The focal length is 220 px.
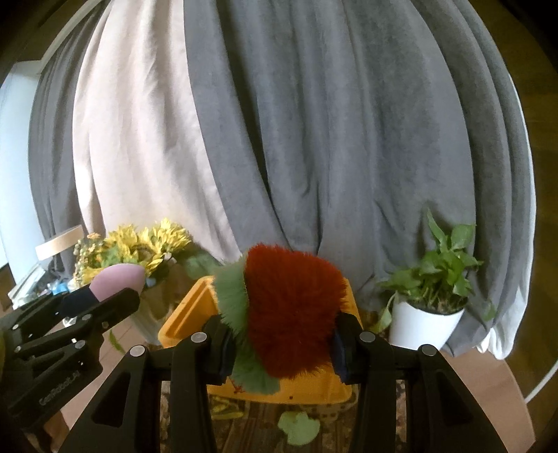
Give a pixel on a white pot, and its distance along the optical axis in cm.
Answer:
(423,322), 26.1 cm

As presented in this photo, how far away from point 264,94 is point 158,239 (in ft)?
1.088

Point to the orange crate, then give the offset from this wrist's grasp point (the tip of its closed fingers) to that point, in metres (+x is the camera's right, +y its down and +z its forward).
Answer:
[189,313], offset (-0.162, 0.094, 0.207)

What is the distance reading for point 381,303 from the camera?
473mm

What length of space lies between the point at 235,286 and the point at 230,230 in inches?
17.96

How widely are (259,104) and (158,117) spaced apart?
229 mm

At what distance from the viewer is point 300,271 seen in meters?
0.096

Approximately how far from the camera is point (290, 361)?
87 mm

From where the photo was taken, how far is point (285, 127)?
0.340 metres

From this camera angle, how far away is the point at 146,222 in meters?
0.473

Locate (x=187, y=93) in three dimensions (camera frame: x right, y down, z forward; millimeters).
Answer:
(-227, -353, 395)

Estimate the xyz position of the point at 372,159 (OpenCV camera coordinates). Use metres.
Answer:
(0.186, -0.163, 0.390)

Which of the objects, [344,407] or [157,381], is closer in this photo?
[157,381]

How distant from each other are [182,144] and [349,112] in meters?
0.360

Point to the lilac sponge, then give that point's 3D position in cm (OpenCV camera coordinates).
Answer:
(121, 281), at (-11.7, 3.1, 12.3)

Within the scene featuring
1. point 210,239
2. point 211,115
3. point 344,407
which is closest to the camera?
point 344,407

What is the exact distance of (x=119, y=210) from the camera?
0.441 meters

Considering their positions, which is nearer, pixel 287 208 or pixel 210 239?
pixel 287 208

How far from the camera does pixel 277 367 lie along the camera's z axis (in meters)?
0.087

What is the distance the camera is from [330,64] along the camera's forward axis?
10.11 inches
